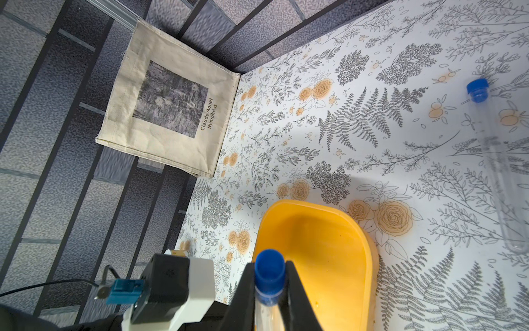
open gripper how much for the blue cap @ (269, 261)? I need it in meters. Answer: 0.013 meters
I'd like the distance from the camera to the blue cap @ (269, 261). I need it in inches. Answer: 3.2 inches
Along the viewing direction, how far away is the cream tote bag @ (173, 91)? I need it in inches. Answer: 21.7 inches
